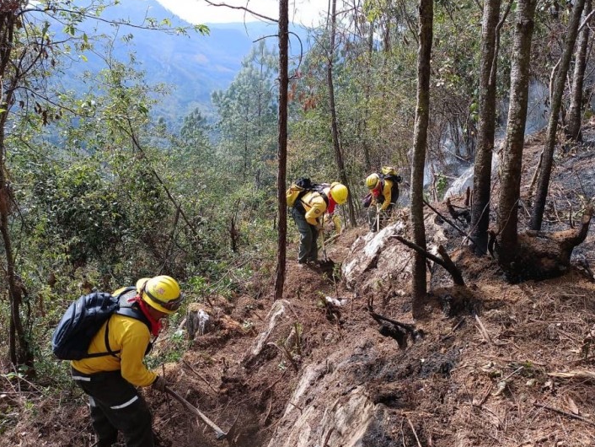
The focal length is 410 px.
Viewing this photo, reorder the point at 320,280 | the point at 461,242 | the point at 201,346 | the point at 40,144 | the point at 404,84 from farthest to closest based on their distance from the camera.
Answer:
1. the point at 404,84
2. the point at 40,144
3. the point at 320,280
4. the point at 201,346
5. the point at 461,242

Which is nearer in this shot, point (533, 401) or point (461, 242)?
point (533, 401)

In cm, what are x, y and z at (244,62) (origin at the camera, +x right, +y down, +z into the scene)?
(-986, -3012, 7661)

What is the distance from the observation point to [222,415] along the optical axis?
16.7 feet

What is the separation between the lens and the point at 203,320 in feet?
23.1

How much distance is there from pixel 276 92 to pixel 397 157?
31.5 ft

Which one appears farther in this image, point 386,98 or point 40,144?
point 386,98

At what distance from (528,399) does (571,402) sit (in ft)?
0.81

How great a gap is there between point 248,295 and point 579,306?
6208 millimetres

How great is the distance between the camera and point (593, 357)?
301cm

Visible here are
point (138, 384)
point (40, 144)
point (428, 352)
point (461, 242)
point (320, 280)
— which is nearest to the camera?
point (428, 352)

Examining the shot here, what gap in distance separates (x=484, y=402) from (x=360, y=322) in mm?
2133

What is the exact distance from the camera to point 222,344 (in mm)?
6785

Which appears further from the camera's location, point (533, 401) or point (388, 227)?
point (388, 227)

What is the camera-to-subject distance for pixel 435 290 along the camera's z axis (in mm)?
4255

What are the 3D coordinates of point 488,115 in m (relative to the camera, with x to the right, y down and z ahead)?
(1.99, -1.12, 4.26)

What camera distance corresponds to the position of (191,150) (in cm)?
3225

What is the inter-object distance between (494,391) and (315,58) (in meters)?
5.56

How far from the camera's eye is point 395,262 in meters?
6.46

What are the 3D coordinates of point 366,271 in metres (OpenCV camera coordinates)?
(1.16, 0.80, 6.97)

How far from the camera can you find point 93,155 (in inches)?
426

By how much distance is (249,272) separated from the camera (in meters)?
9.62

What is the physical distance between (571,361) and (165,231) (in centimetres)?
1040
